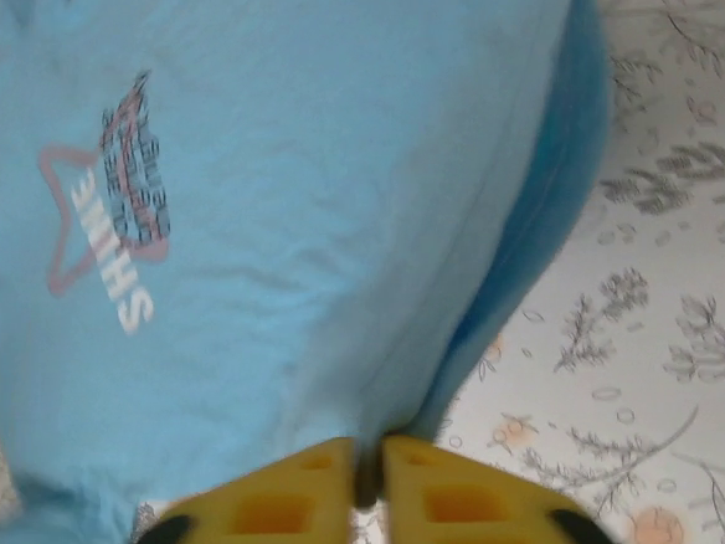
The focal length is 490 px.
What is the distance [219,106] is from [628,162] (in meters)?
0.222

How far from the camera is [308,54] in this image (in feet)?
0.829

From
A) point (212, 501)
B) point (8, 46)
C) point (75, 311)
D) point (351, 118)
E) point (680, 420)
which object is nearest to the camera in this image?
point (212, 501)

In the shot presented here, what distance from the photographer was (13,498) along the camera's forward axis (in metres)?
0.466

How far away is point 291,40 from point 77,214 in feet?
0.765

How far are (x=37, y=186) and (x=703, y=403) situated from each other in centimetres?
49.1

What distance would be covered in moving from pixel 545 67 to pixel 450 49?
4.0 cm

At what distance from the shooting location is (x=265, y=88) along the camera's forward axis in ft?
0.883

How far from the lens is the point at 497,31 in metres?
0.194

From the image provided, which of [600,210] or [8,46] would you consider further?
[8,46]

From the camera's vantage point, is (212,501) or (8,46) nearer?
(212,501)

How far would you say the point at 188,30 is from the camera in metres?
0.316

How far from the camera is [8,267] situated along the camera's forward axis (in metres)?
0.439

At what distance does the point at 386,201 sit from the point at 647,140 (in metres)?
0.114

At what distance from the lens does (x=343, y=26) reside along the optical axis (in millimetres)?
240

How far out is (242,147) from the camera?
0.274m

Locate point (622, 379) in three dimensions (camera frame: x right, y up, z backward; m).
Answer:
(0.112, -0.046, -0.206)

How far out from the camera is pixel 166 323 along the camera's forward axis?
310 mm

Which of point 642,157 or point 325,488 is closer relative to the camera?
point 325,488

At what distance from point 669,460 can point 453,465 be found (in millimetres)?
171

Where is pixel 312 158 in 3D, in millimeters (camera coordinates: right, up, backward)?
(-25, 57, -246)

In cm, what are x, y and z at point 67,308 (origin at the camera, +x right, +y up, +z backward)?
(-23.4, -2.9, -38.2)

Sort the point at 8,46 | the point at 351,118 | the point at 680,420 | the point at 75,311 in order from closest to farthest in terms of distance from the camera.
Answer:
the point at 680,420 → the point at 351,118 → the point at 75,311 → the point at 8,46
